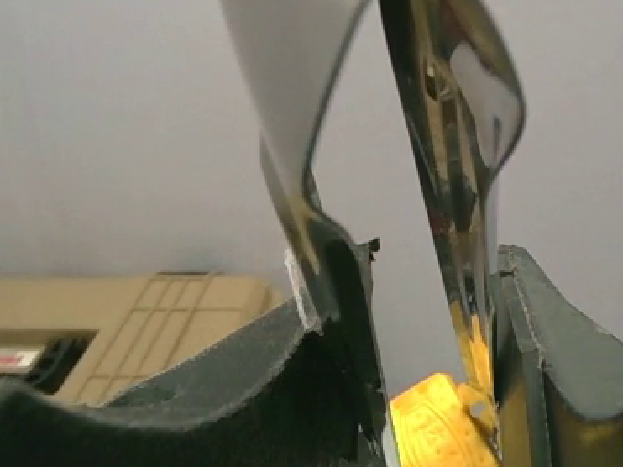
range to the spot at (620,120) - 63.5 centimeters
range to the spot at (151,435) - 4.7 centimeters
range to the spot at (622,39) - 59.8 centimeters
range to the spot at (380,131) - 69.0 centimeters
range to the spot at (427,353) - 79.9 centimeters
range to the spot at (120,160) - 75.3 centimeters
